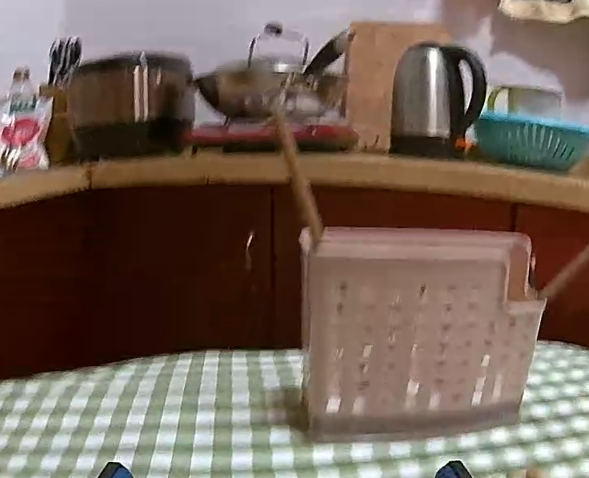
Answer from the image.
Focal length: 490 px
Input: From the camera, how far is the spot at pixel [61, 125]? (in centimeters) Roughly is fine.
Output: 109 cm.
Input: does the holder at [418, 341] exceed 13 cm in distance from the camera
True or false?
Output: True.
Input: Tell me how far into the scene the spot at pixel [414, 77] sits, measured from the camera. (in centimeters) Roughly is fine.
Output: 88 cm.
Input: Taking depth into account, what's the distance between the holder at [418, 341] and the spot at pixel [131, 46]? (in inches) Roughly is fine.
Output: 56 in.
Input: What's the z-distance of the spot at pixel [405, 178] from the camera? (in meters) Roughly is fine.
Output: 0.69 m.
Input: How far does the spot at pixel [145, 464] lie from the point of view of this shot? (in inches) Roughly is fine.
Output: 12 in.
